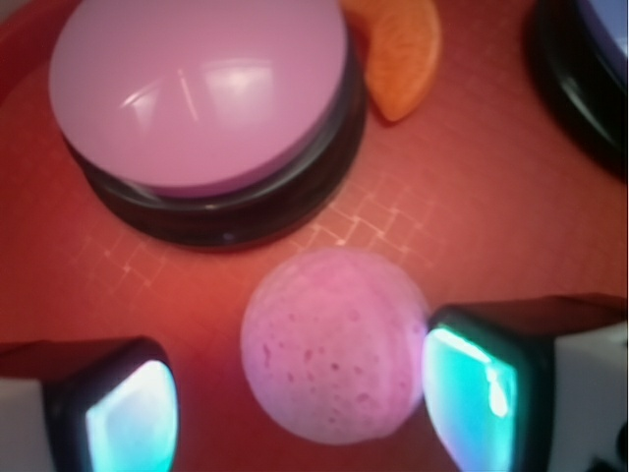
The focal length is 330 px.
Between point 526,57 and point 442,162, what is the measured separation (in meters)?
0.05

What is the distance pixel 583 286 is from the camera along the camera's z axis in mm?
91

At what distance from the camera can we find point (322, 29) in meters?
0.07

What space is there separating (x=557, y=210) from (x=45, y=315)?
0.526 feet

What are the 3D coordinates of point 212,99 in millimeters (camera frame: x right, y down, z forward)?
(-18, -30, 69)

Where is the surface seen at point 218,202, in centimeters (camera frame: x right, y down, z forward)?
(-1.8, -0.9, 7.5)

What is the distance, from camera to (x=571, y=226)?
94 millimetres

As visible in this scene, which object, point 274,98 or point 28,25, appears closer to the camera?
point 274,98

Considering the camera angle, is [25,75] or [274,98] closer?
[274,98]

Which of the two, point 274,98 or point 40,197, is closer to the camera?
point 274,98

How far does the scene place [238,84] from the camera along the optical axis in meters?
0.07

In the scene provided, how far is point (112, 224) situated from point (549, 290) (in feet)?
0.44

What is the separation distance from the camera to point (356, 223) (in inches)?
3.75

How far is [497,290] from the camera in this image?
9.2 centimetres

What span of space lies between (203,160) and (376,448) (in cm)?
8.5

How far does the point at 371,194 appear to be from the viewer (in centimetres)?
9.7

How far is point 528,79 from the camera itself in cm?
10.3

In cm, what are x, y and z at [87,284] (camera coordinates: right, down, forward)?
(-6.3, 1.3, 9.4)

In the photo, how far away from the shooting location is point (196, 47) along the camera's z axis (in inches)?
2.79

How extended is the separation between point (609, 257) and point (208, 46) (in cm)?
12.9

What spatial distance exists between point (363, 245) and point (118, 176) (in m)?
0.07
